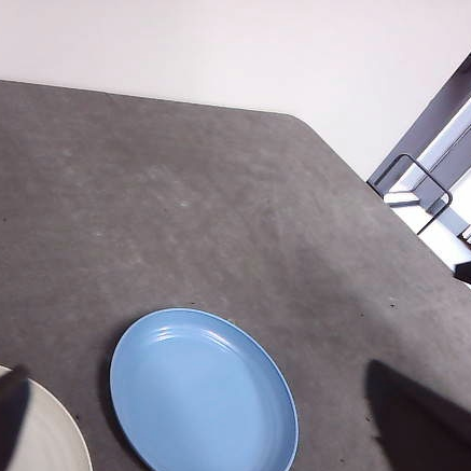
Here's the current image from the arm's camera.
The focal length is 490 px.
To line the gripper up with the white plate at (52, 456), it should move 11.7 centimeters left and 20.9 centimeters down.
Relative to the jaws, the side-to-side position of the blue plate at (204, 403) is 0.3 centimeters right.
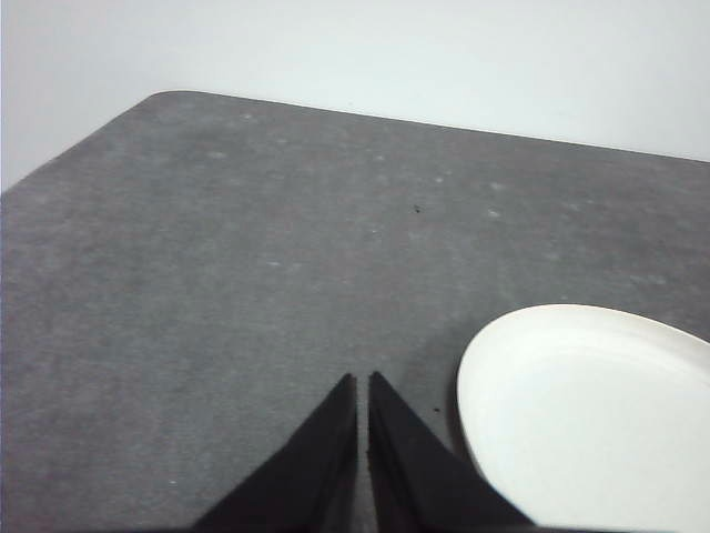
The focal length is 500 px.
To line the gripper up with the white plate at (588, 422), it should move 12.5 centimeters right and 11.0 centimeters down.
